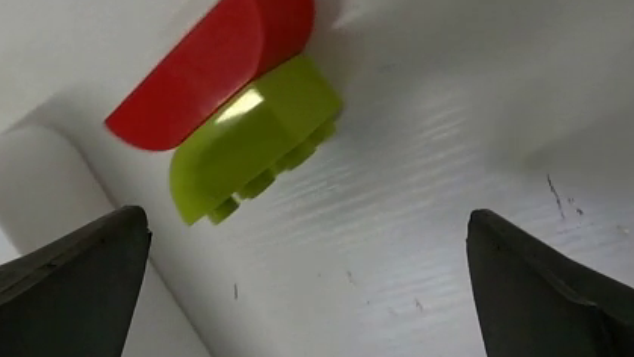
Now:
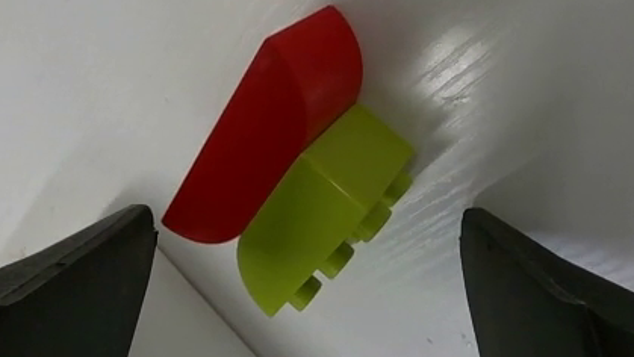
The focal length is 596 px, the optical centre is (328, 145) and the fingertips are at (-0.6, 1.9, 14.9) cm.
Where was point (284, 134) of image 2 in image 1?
[236, 66]
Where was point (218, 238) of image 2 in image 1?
[155, 146]
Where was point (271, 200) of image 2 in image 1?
[213, 120]
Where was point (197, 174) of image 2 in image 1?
[147, 87]
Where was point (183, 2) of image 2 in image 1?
out of view
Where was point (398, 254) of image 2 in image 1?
[308, 193]
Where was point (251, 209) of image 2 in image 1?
[191, 126]
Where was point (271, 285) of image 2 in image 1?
[195, 197]
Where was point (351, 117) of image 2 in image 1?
[296, 63]
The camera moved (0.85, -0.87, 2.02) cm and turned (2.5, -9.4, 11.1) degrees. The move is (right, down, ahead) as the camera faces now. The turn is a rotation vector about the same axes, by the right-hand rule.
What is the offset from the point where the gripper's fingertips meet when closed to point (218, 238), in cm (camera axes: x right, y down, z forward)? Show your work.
In image 1: (155, 146)
Lens distortion: small
Corrected for the turn = (155, 146) rotated by (-2.5, 9.4, -11.1) degrees = (262, 194)
Parallax in x = 262 − 218 = 44 px
Pixels from centre = 262 − 328 = -66 px
Depth = (focal length × move right − pixels from centre × move ahead) ÷ parallax = (596 × 0.85 − (-66) × 2.02) ÷ 44 = (506.6 − (-133.32)) ÷ 44 = 639.92 ÷ 44 = 14.5 cm
Right of the camera = (x − centre x) × depth ÷ focal length = (218 − 328) × 14.5 ÷ 596 = -2.7 cm
Down from the camera = (y − centre y) × depth ÷ focal length = (238 − 145) × 14.5 ÷ 596 = 2.3 cm
Offset = (right, down, depth) − fingertips = (-2.7, 2.3, 14.5) − (-0.6, 1.9, 14.9) = (-2.1, 0.4, -0.4) cm
Between the fingers? maybe
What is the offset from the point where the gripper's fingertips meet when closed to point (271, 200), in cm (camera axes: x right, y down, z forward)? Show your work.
In image 1: (213, 120)
Lens distortion: small
Corrected for the turn = (213, 120) rotated by (-2.5, 9.4, -11.1) degrees = (311, 159)
Parallax in y = 159 − 200 = -41 px
Pixels from centre = 159 − 145 = 14 px
Depth = (focal length × move down − pixels from centre × move ahead) ÷ parallax = (596 × (-0.87) − 14 × 2.02) ÷ (-41) = (-518.52 − 28.28) ÷ (-41) = -546.8 ÷ (-41) = 13.3 cm
Right of the camera = (x − centre x) × depth ÷ focal length = (271 − 328) × 13.3 ÷ 596 = -1.3 cm
Down from the camera = (y − centre y) × depth ÷ focal length = (200 − 145) × 13.3 ÷ 596 = 1.2 cm
Offset = (right, down, depth) − fingertips = (-1.3, 1.2, 13.3) − (-0.6, 1.9, 14.9) = (-0.7, -0.7, -1.6) cm
Between the fingers? maybe
